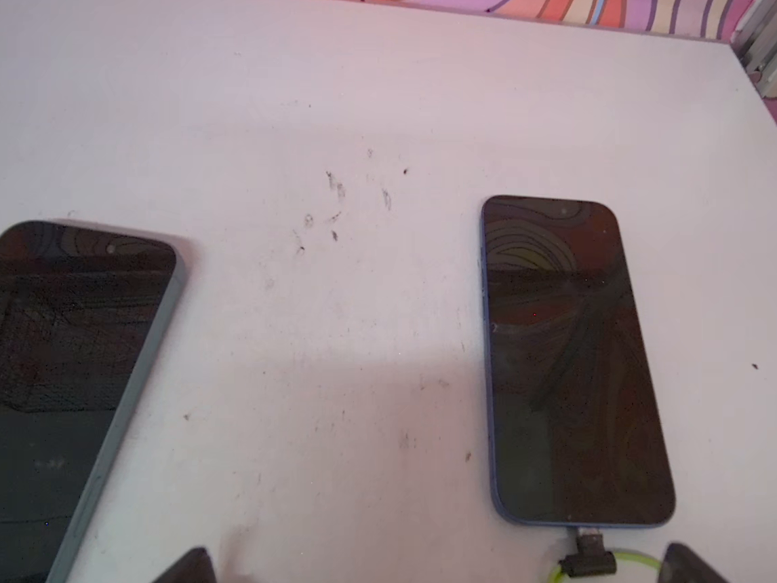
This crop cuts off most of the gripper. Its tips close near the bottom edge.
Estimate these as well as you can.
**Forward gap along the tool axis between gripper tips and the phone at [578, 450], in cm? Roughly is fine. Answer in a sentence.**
Looking down the gripper's axis, the fingertips are behind the phone at [578, 450] by 8 cm.

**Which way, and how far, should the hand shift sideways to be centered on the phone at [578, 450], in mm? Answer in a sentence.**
Lining my fingers up with the phone at [578, 450] takes a sideways move of 53 mm to the right.

